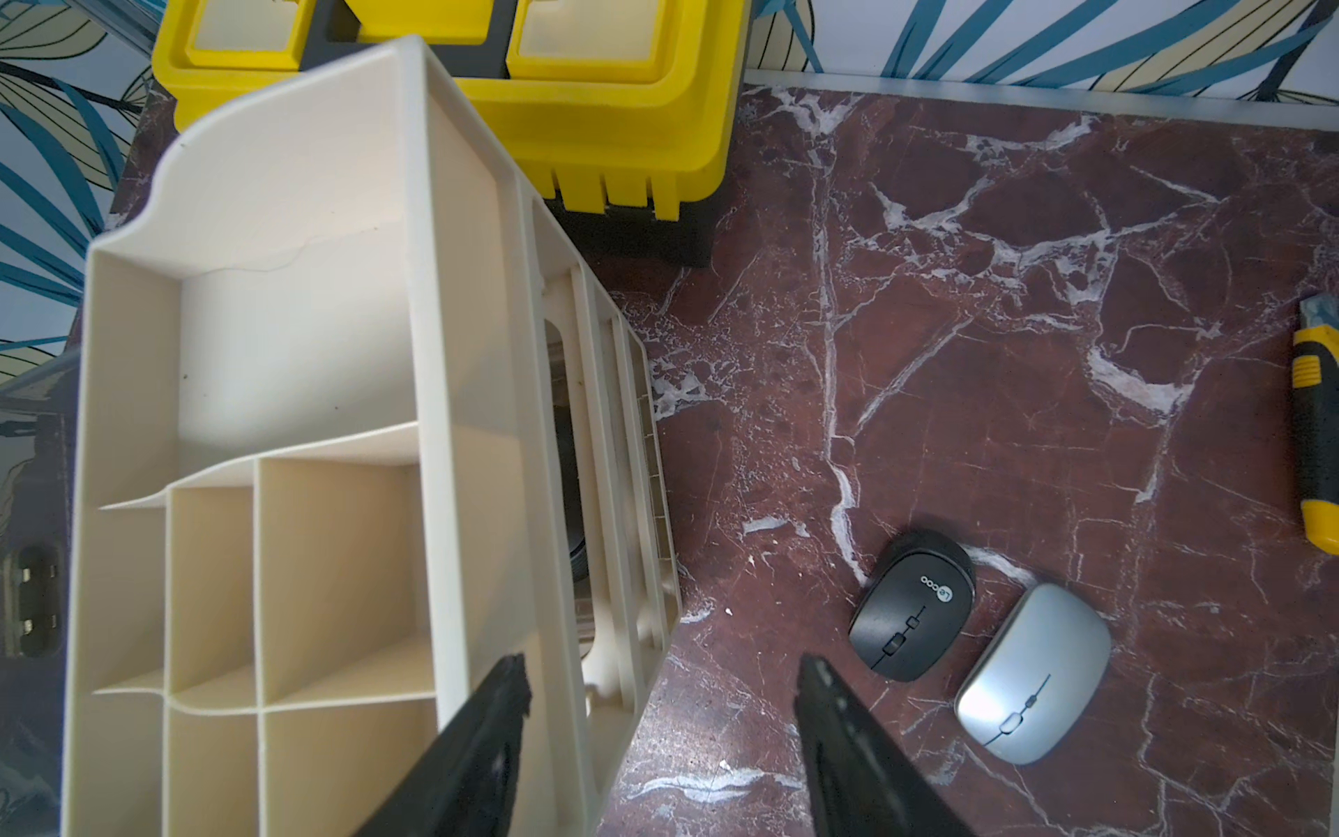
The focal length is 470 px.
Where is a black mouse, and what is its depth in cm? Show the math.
Location: (913, 612)
Edges: (884, 675), (946, 537)
Size in the image = √((946 - 884)² + (675 - 537)²) = 151 px
Real size ≈ 9.9 cm
Depth = focal length · real size / size in the image = 470 · 9.9 / 151 = 30.8 cm
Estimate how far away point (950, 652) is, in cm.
33.5
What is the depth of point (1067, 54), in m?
0.36
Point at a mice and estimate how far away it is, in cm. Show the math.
Location: (1034, 678)
Edges: (986, 748), (1086, 605)
Size in the image = √((1086 - 986)² + (748 - 605)²) = 174 px
Real size ≈ 11.1 cm
Depth = focal length · real size / size in the image = 470 · 11.1 / 174 = 30.0 cm
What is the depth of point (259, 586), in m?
0.13
